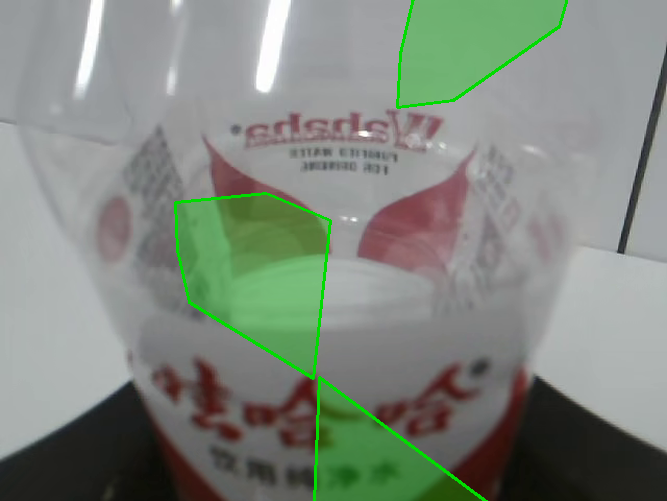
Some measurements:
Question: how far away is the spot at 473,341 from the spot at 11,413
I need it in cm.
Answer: Around 22.7 cm.

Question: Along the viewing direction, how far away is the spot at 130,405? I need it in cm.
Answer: Around 7.9 cm.

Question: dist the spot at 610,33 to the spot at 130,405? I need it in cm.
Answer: Around 24.4 cm.

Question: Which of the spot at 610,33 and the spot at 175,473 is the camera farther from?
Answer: The spot at 610,33.

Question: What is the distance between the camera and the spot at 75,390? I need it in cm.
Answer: Around 24.1 cm.

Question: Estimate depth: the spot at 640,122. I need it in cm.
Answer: Around 24.2 cm.

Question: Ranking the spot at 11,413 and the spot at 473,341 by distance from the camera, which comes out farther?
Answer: The spot at 11,413.

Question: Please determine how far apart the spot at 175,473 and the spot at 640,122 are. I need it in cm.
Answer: Around 25.1 cm.

